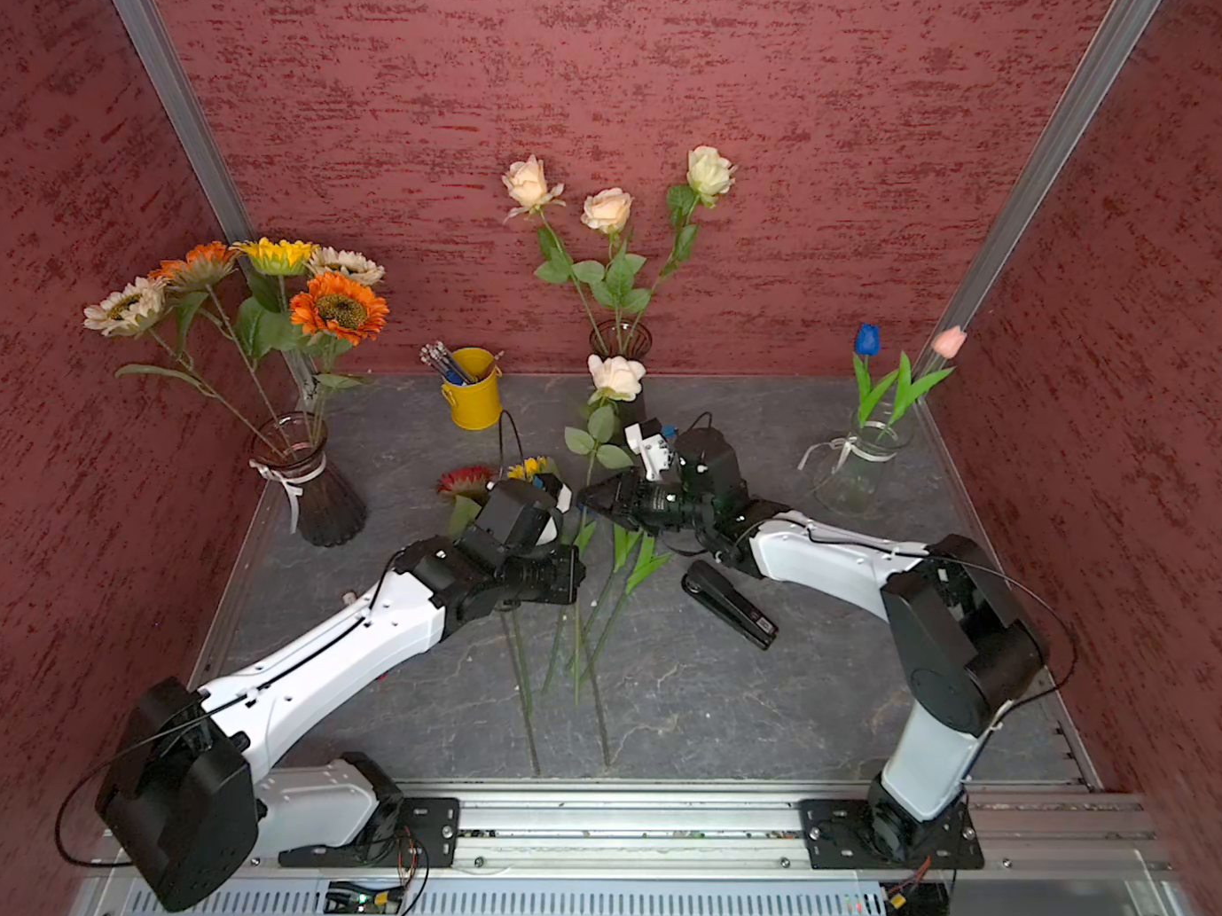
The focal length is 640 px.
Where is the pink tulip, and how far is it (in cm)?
(912, 386), 91.9 cm
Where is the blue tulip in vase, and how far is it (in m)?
(867, 336), 0.890 m
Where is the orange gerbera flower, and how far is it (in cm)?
(206, 264), 74.6 cm
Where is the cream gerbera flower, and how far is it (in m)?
(326, 259), 0.800 m
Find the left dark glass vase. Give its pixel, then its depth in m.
(291, 446), 0.907 m
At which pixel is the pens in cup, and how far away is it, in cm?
(435, 354), 102.4 cm
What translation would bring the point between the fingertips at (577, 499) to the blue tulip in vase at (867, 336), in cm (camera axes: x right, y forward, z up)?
40.1, 2.6, 22.4
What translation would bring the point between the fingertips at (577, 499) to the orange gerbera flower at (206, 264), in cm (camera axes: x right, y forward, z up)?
-43.0, -11.7, 28.4
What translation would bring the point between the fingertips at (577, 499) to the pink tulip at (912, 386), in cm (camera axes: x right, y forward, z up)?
47.8, 5.6, 15.7
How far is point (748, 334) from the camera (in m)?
1.196
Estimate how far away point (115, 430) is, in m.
0.764
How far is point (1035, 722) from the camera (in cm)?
85.2
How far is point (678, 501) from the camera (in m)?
0.772
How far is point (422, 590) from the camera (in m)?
0.550
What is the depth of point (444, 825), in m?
0.755
